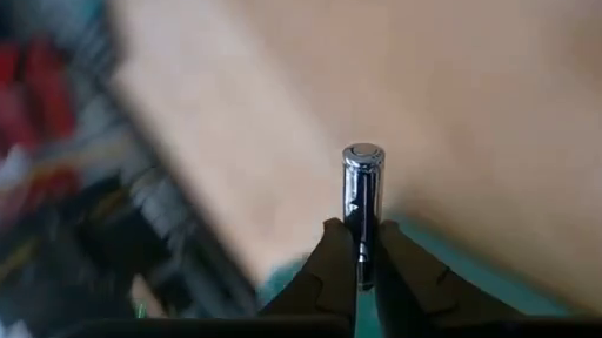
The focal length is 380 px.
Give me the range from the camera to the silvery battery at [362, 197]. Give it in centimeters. around 9.5 centimeters
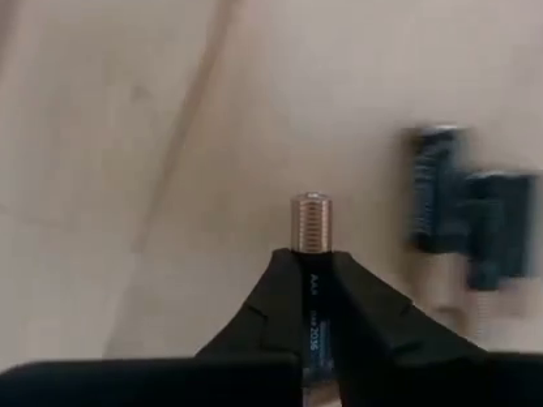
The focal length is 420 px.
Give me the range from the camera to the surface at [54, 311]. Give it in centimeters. around 11.7 centimeters
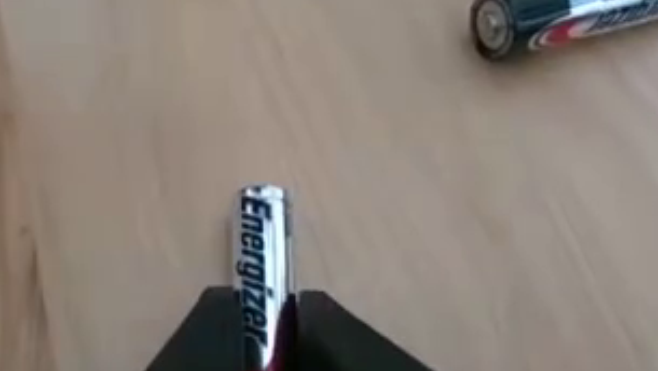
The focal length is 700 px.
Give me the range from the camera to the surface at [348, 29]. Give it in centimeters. around 12.8 centimeters
